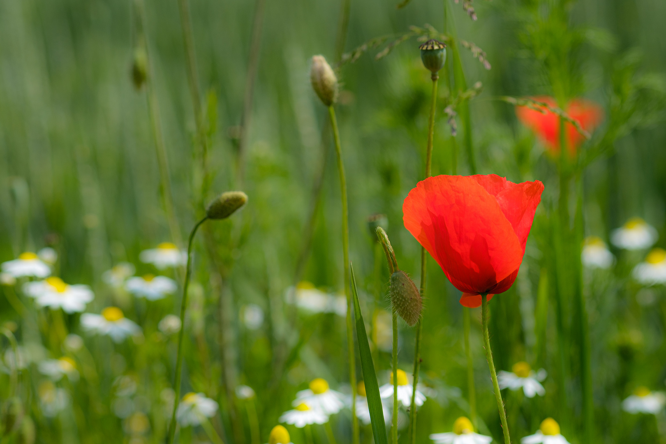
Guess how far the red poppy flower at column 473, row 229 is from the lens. Around 10.0 inches.
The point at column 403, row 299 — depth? Somewhere near 10.2 inches.
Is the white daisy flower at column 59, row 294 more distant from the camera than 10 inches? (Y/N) Y
